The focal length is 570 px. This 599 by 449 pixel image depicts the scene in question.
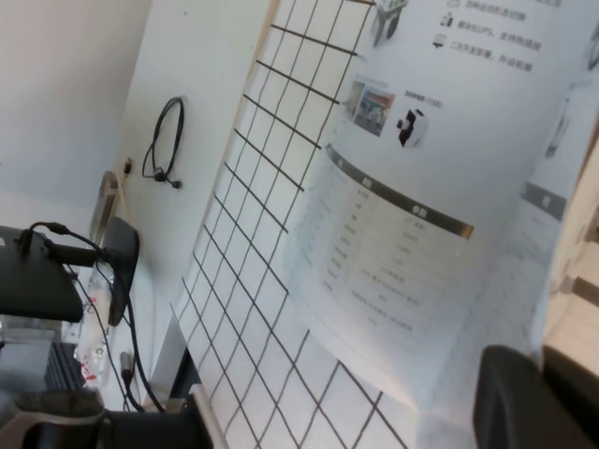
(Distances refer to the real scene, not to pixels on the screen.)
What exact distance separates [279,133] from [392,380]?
308mm

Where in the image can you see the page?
[525,271]

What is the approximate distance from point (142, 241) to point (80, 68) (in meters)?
0.445

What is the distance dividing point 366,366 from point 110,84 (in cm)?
97.5

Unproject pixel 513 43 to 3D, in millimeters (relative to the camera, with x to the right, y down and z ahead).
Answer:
(107, -96, 284)

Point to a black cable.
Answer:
(164,140)

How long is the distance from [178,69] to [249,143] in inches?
13.53

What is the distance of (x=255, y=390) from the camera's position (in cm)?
49.6

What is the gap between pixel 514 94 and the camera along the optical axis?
0.282 m

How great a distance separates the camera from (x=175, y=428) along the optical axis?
533 mm

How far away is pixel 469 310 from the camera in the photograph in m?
0.297

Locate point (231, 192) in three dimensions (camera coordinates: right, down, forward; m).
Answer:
(-0.073, -0.049, 0.626)

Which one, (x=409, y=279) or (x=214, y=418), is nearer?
(x=409, y=279)

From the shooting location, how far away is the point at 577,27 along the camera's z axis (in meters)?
0.273

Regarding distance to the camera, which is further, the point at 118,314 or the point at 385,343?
the point at 118,314

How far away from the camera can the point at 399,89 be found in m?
0.325

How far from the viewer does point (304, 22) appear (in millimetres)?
561

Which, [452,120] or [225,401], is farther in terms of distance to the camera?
[225,401]

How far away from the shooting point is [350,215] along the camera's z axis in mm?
348
